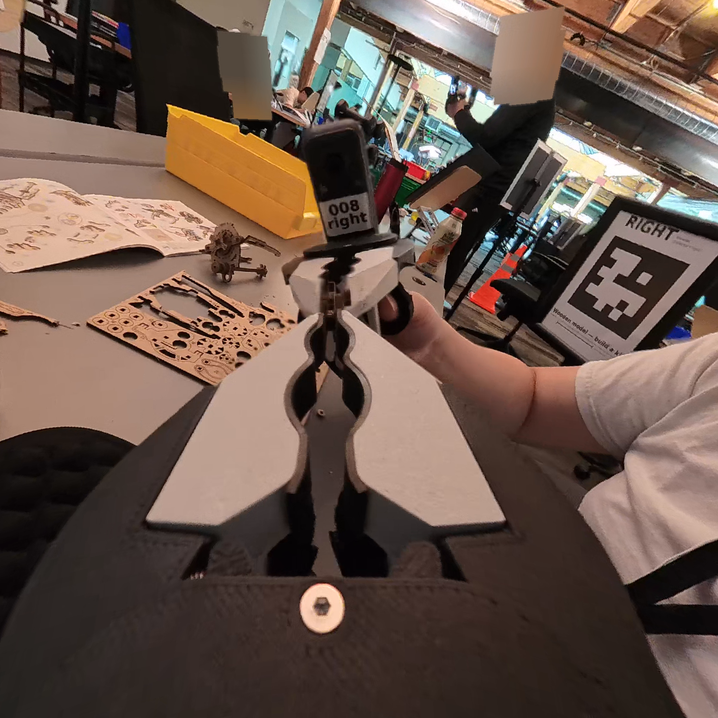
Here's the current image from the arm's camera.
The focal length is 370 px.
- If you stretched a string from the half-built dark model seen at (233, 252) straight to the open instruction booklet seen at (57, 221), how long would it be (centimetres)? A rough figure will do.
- approx 16 cm
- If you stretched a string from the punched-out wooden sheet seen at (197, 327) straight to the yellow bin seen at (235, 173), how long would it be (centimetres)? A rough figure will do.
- approx 40 cm
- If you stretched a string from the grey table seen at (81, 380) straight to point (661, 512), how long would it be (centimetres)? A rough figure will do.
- approx 42 cm
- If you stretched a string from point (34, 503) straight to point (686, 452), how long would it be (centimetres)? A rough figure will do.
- approx 43 cm
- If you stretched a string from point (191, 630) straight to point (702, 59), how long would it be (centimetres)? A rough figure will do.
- approx 688 cm
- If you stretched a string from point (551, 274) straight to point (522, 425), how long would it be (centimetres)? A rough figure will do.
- approx 314 cm
